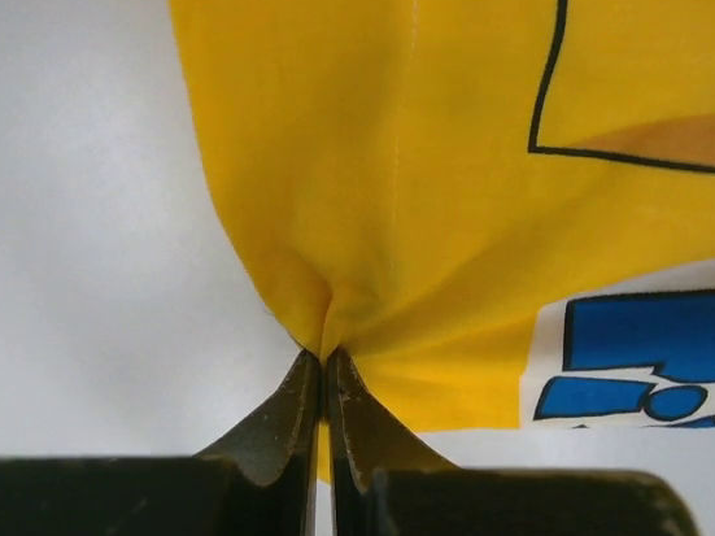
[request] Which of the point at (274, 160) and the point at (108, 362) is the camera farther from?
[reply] the point at (108, 362)
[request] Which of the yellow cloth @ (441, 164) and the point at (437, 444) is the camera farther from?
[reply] the point at (437, 444)
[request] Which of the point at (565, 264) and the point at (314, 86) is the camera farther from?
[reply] the point at (565, 264)
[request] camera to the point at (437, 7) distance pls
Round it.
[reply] about 10 cm
